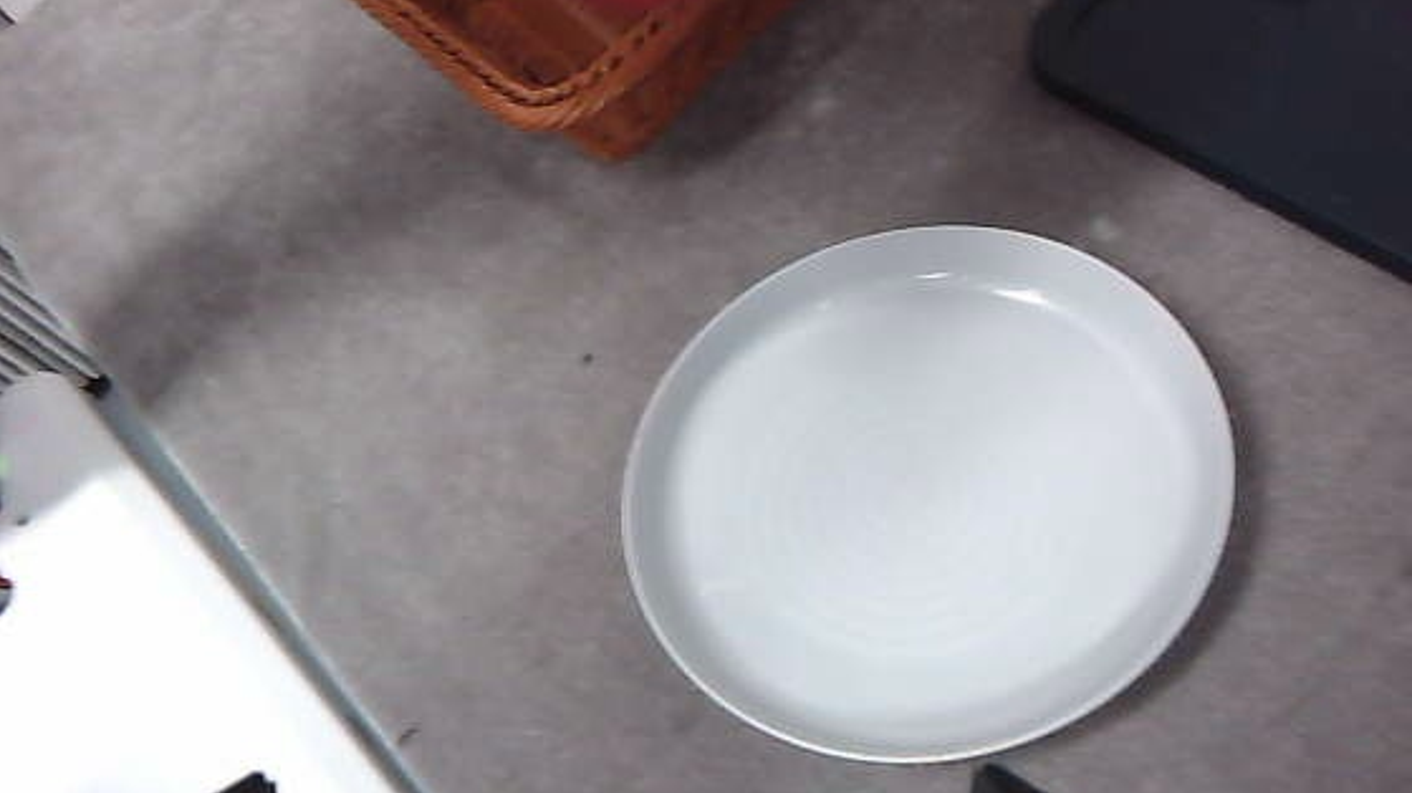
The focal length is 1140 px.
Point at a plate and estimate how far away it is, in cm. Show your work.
Pixel: (925, 508)
Endpoints: (625, 494), (1231, 494)
Apparent size = 1231 - 625 = 606 px
Real size ≈ 18.5 cm
Distance from the camera = focal length × real size / apparent size = 1140 × 18.5 / 606 = 34.8 cm
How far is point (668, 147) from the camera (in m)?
0.473
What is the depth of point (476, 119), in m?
0.521
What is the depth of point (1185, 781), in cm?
31.4
